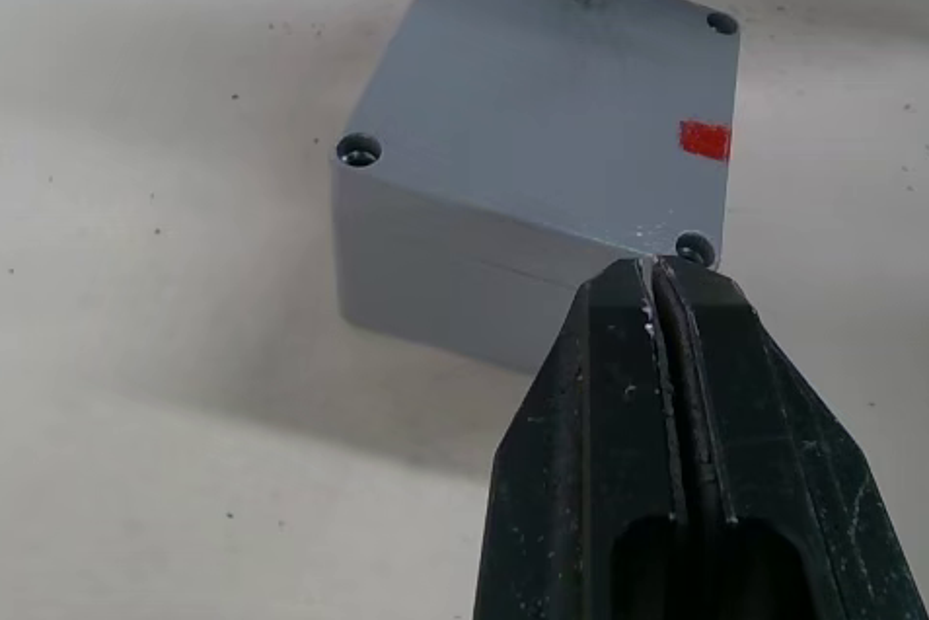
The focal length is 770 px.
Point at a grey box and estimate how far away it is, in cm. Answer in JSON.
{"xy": [441, 283], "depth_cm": 15.3}
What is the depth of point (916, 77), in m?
0.282
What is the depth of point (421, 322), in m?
0.167
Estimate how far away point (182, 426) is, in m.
0.152
